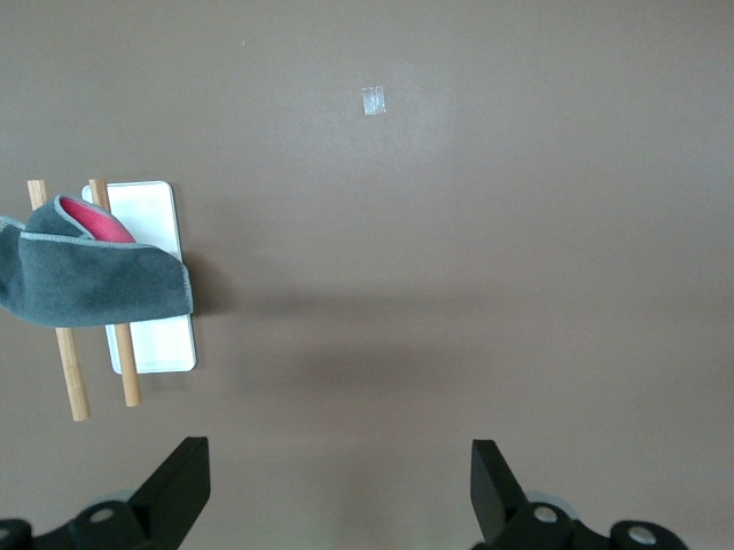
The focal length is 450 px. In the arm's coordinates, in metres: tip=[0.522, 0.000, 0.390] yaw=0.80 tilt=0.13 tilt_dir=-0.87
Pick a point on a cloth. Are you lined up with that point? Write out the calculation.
Cloth: pixel (75, 269)
Spot straight below the gripper: (366, 262)
Gap right in the image ≈ -0.271 m
Gap up in the image ≈ 0.022 m
Image right, in the arm's axes = (cos(yaw), sin(yaw)) = (cos(0.80), sin(0.80)) = (0.697, 0.717)
Image up, in the arm's axes = (-sin(yaw), cos(yaw)) = (-0.717, 0.697)
Move = gap right * image right + gap up * image up = -0.271 * (0.697, 0.717) + 0.022 * (-0.717, 0.697) = (-0.205, -0.179) m
New position = tip + move = (0.522, 0.000) + (-0.205, -0.179) = (0.317, -0.179) m
Distance to move = sqrt((-0.205)^2 + (-0.179)^2) = 0.272 m
Lined up (within 0.02 m)? 0.272 >= 0.02, so no
